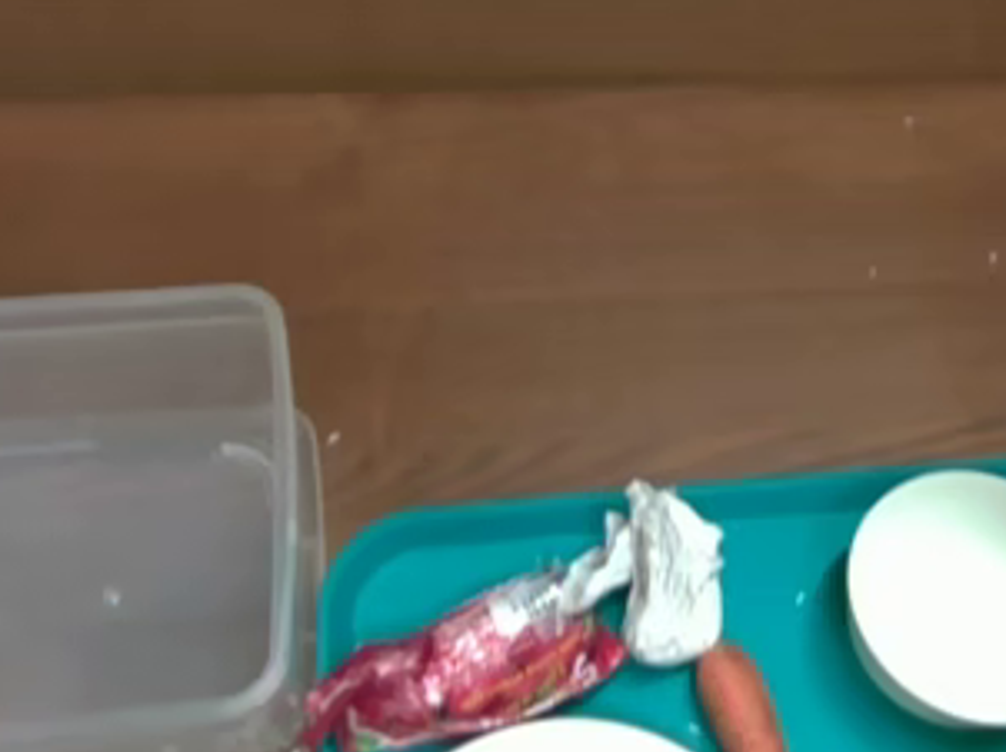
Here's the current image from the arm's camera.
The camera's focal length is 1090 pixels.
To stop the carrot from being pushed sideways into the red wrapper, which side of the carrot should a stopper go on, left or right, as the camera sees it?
Left

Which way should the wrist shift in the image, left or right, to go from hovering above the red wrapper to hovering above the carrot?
Right

